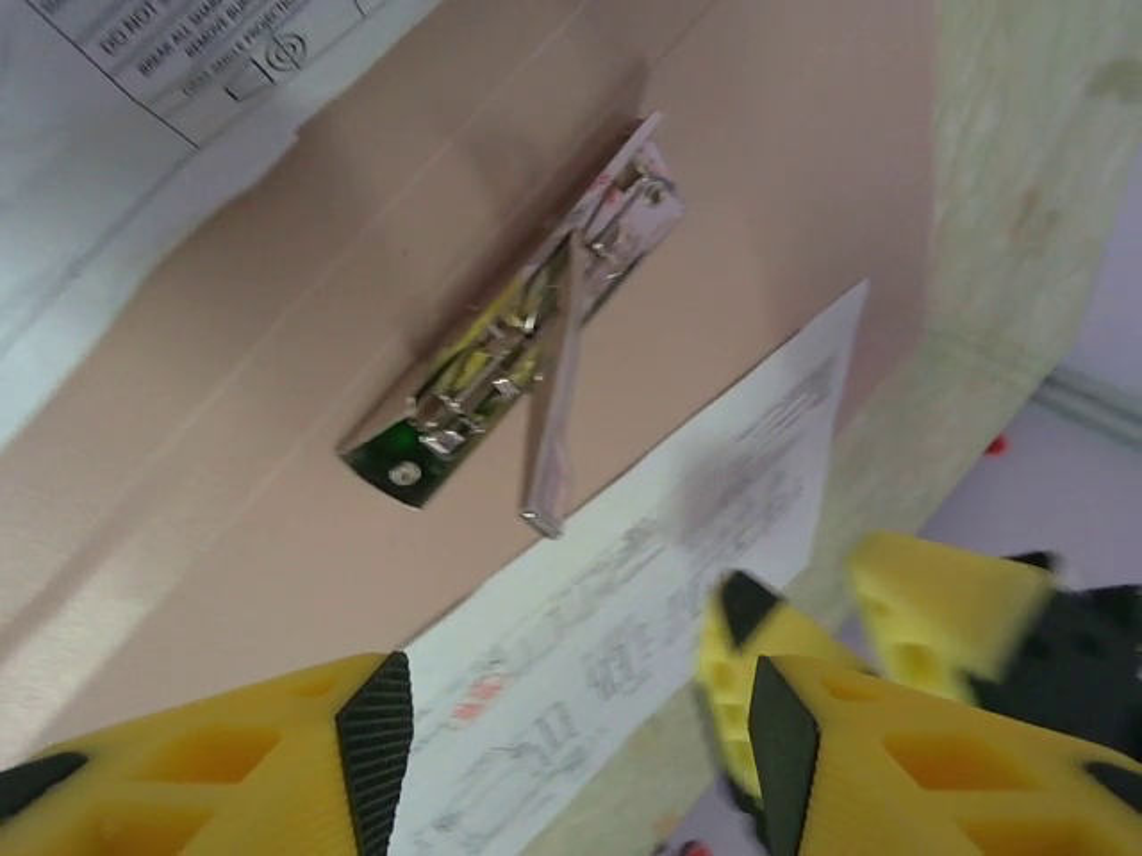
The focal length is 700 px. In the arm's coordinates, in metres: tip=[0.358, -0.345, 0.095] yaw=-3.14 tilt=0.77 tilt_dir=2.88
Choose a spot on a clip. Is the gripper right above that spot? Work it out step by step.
Clip: pixel (518, 348)
Spot straight below the gripper: (322, 399)
Gap right in the image ≈ 0.045 m
Gap up in the image ≈ -0.005 m, after correcting for the viewing angle (in raw pixels, the point is above the landing spot)
Image right, in the arm's axes = (cos(yaw), sin(yaw)) = (cos(-3.14), sin(-3.14)) = (-1.000, -0.002)
Image up, in the arm's axes = (-sin(yaw), cos(yaw)) = (0.002, -1.000)
Move = gap right × image right + gap up × image up = 0.045 × (-1.000, -0.002) + (-0.005) × (0.002, -1.000) = (-0.045, 0.005) m
Target = tip + move = (0.358, -0.345) + (-0.045, 0.005) = (0.313, -0.340) m
Length of the move = √((-0.045)² + 0.005²) = 0.045 m
Lined up (within 0.02 m)? 0.045 ≥ 0.02, so no
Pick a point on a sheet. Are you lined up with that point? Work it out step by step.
Sheet: pixel (521, 714)
Spot straight below the gripper: (322, 399)
Gap right in the image ≈ 0.040 m
Gap up in the image ≈ -0.170 m
Image right, in the arm's axes = (cos(yaw), sin(yaw)) = (cos(-3.14), sin(-3.14)) = (-1.000, -0.002)
Image up, in the arm's axes = (-sin(yaw), cos(yaw)) = (0.002, -1.000)
Move = gap right × image right + gap up × image up = 0.040 × (-1.000, -0.002) + (-0.170) × (0.002, -1.000) = (-0.040, 0.170) m
Target = tip + move = (0.358, -0.345) + (-0.040, 0.170) = (0.318, -0.175) m
Length of the move = √((-0.040)² + 0.170²) = 0.175 m
Lined up (within 0.02 m)? 0.175 ≥ 0.02, so no
